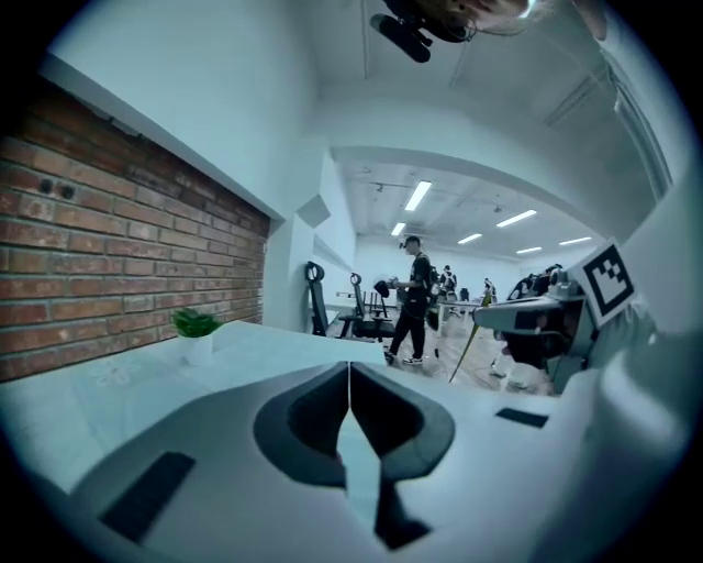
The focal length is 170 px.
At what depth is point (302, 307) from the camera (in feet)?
4.269

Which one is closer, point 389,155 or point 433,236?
point 389,155

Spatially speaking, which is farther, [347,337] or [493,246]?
[493,246]

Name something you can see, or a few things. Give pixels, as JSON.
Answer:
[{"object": "small potted plant", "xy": [197, 326]}]

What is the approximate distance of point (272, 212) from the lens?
3.021 feet

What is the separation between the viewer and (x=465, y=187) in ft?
8.207

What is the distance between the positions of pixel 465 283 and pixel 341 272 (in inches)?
135.92

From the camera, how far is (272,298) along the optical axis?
107.6cm

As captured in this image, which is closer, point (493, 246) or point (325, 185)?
point (325, 185)

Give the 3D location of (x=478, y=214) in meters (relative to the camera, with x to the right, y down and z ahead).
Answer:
(3.069, -1.609, 3.240)

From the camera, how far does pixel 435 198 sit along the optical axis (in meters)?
3.107

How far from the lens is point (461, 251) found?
414.5cm

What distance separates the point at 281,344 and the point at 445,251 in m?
4.771

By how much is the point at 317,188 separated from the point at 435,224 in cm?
424.7

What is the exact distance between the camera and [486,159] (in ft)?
3.273

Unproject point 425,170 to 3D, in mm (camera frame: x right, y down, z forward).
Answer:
(1266, -1871, 2346)

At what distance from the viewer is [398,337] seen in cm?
202.9

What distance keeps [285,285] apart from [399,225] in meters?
4.071
